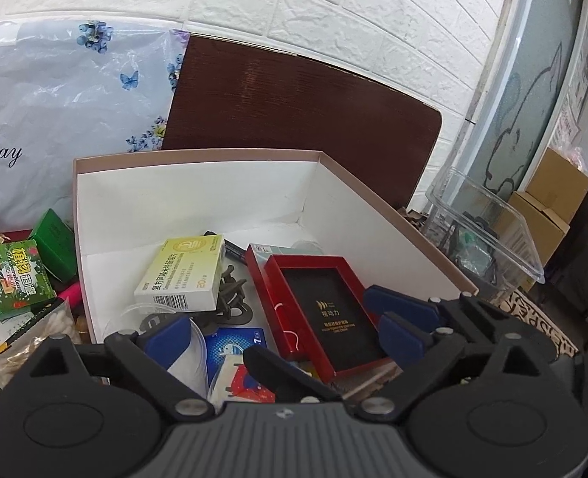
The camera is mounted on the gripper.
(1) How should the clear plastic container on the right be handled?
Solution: Gently, without squeezing it hard
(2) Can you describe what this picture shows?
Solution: A black gripper reaches toward a white open bin with a brown rim that holds boxes and other small items, with a white brick wall behind it.
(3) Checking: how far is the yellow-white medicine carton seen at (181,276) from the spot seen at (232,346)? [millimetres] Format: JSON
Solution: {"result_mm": 73}
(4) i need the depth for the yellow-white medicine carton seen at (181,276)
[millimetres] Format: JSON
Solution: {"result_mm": 248}
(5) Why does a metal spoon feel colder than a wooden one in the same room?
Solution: Metal conducts heat away from your hand faster than wood does.
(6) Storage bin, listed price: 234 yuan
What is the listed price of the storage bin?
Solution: 234 yuan
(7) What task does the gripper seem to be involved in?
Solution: Picking or sorting items in a bin
